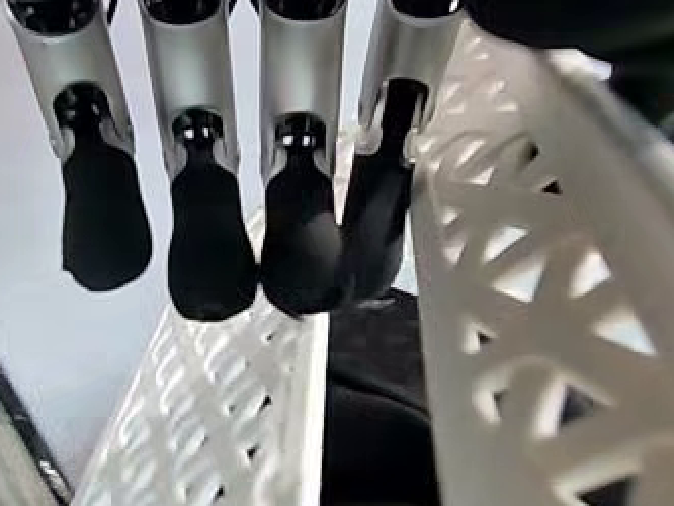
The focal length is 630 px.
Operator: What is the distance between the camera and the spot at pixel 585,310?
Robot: 8.2cm
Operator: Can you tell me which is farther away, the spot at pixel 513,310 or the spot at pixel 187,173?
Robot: the spot at pixel 187,173
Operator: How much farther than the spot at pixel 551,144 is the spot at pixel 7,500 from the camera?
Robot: 89.4cm
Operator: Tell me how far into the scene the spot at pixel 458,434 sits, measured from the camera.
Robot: 8.7cm
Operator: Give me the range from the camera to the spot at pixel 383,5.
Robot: 9.6cm
